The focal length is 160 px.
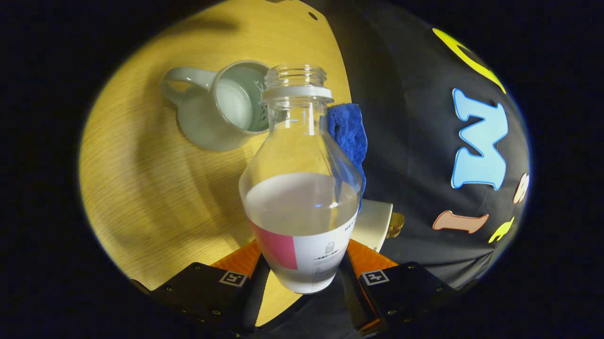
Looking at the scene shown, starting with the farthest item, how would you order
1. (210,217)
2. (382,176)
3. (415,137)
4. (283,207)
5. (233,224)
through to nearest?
(382,176)
(415,137)
(233,224)
(210,217)
(283,207)

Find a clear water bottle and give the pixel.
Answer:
[302, 198]

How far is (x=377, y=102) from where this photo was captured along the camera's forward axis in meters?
0.36

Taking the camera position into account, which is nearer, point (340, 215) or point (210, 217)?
point (340, 215)

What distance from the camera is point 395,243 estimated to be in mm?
501

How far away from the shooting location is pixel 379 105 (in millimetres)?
363

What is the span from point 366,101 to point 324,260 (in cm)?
46.8

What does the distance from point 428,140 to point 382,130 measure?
15.4 centimetres

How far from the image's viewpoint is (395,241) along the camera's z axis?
0.50m

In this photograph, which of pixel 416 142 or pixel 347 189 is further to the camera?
pixel 416 142

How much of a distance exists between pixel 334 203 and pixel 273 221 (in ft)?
0.09

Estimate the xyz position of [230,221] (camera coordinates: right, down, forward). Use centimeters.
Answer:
(-8.9, 6.8, 15.9)

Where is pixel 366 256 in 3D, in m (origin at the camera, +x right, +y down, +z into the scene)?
(0.049, 0.073, 0.092)

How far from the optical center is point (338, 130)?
0.941 ft

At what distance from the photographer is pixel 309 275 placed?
82mm

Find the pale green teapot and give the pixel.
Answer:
(207, 122)

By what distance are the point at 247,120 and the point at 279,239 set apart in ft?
0.50

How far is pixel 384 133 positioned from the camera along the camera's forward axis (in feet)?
1.29

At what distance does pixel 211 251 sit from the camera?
0.446ft
